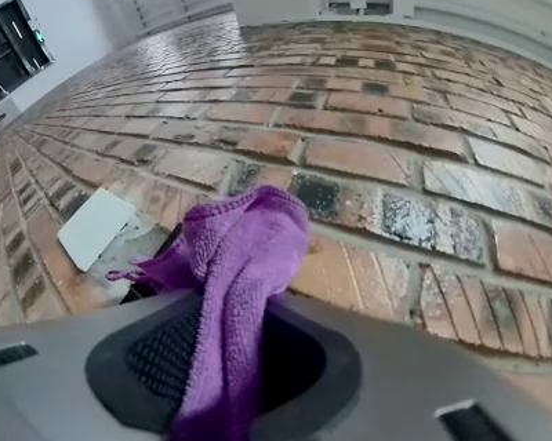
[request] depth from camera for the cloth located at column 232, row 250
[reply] approx. 0.100 metres
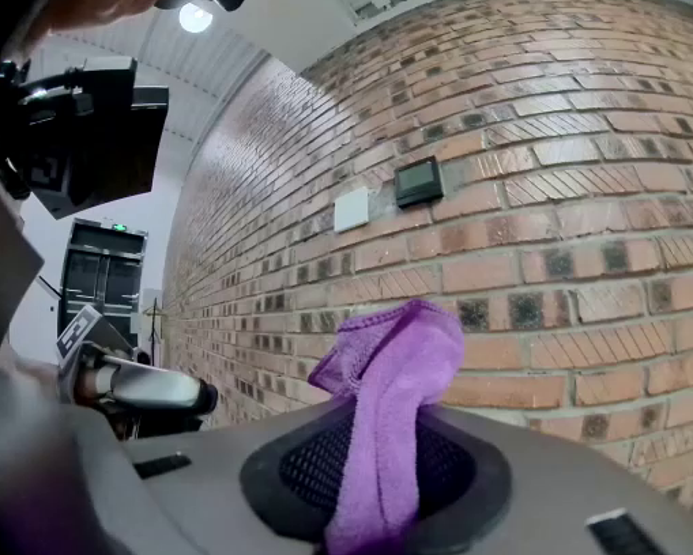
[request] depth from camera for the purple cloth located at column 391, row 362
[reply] approx. 0.092 metres
